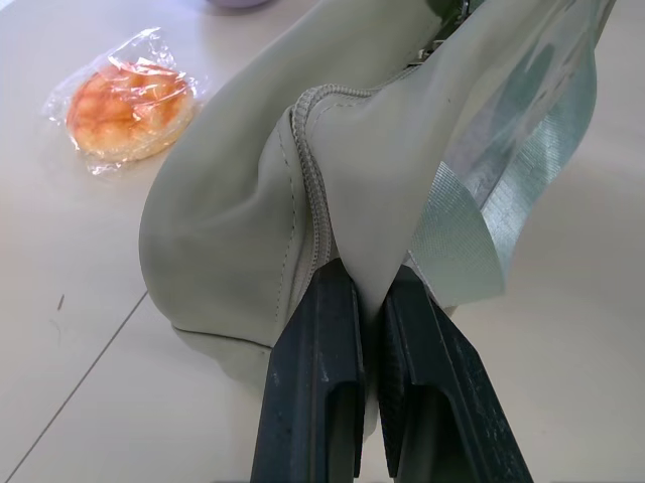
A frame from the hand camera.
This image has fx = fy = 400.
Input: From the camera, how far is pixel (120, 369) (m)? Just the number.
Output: 0.227
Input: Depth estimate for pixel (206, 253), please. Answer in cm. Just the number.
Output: 11.0
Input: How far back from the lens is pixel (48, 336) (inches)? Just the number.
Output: 9.6
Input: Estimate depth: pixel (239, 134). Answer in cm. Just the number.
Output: 10.3
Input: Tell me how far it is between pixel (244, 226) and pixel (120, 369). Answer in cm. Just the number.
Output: 17.5
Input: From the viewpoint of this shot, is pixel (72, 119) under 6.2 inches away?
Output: No
